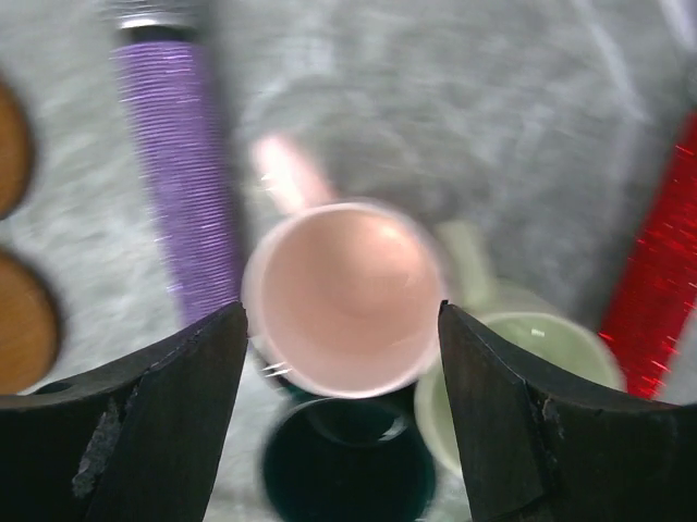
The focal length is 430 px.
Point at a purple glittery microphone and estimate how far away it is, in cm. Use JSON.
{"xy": [166, 75], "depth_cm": 22.0}
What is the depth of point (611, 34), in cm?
23.4
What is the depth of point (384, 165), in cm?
25.8
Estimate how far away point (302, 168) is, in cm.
26.3
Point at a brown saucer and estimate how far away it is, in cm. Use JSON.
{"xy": [29, 336], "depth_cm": 29.1}
